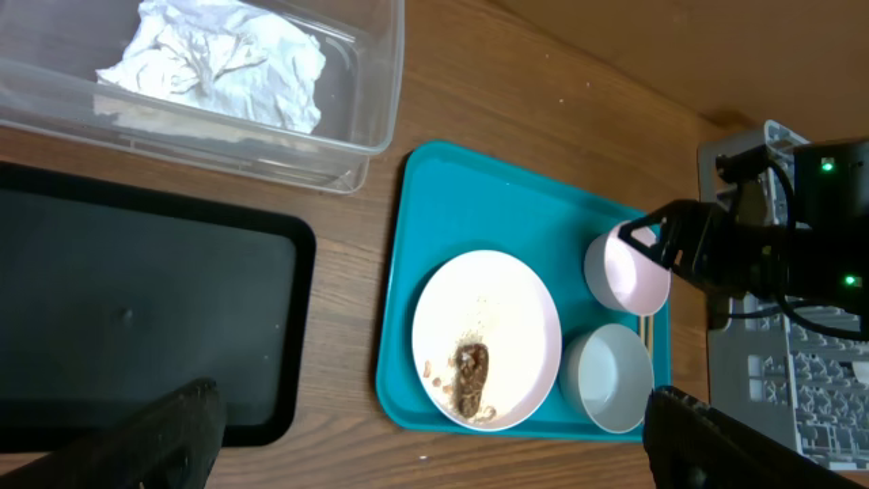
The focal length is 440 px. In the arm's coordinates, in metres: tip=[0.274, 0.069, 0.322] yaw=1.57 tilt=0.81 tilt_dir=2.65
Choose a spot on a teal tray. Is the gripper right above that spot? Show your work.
Teal tray: at (481, 204)
Going straight down, the gripper lands at: (264, 361)
Offset right in the image ≈ 0.223 m
Offset up in the image ≈ 0.179 m
Image right, in the arm's axes = (cos(yaw), sin(yaw)) = (cos(1.57), sin(1.57)) = (0.001, 1.000)
Image up, in the arm's axes = (-sin(yaw), cos(yaw)) = (-1.000, 0.001)
Move = offset right × image right + offset up × image up = 0.223 × (0.001, 1.000) + 0.179 × (-1.000, 0.001) = (-0.179, 0.223) m
Goal = tip + move = (0.274, 0.069) + (-0.179, 0.223) = (0.095, 0.292) m
Distance to move = √((-0.179)² + 0.223²) = 0.286 m
Lined up (within 0.02 m)? 0.286 ≥ 0.02, so no
